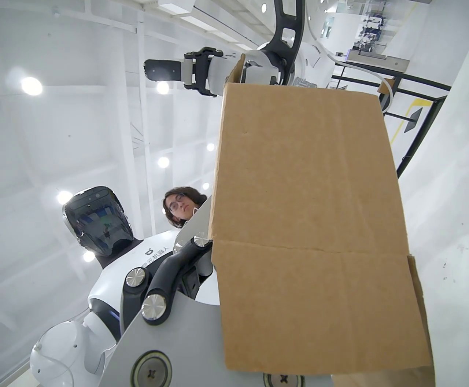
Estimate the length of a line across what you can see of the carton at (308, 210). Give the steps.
Actual span ≈ 10.6 cm
Edge pixels: (293, 87), (330, 373)
Span in pixels = √((330 − 293)² + (373 − 87)²) = 288 px
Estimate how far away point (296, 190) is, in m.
0.064
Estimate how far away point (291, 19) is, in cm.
16.7
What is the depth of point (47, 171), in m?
2.531
